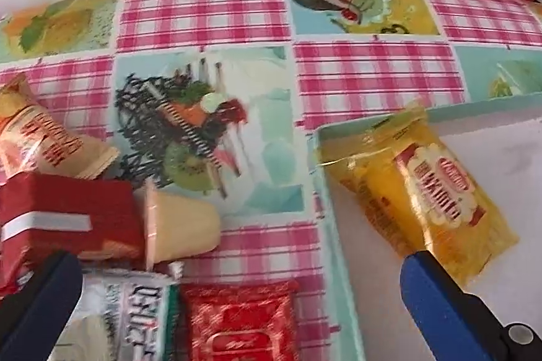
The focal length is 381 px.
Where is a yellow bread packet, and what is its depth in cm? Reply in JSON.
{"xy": [433, 203], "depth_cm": 15.7}
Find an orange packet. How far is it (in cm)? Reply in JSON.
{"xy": [43, 141], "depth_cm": 19.0}
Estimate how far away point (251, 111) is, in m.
0.24
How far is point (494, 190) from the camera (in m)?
0.20
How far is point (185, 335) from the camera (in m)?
0.17
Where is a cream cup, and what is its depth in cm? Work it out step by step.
Pixel: (179, 228)
Endpoints: (144, 224), (220, 221)
Apparent size = √((220 − 144)² + (224 − 221)²) = 76 px
Real size ≈ 3.8 cm
Distance from the camera = focal length × real size ÷ apparent size = 381 × 3.8 ÷ 76 = 19.1 cm
